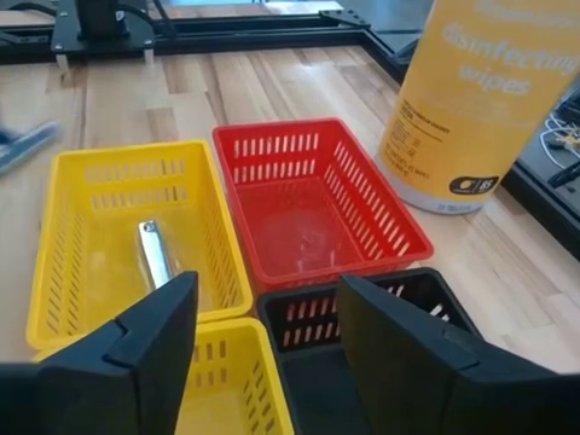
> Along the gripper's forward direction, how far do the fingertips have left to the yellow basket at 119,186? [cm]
20 cm or so.
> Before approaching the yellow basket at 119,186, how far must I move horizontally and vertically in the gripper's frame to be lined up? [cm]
The alignment correction needed for the yellow basket at 119,186 in the gripper's own frame is 11 cm left and 3 cm down.
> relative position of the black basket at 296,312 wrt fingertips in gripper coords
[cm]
About 2 cm right, 7 cm down and 9 cm forward.
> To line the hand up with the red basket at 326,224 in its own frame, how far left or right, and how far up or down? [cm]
The sideways and vertical offset from the gripper's axis to the red basket at 326,224 is 6 cm right and 6 cm down.
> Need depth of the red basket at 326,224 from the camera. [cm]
Depth: 33 cm.
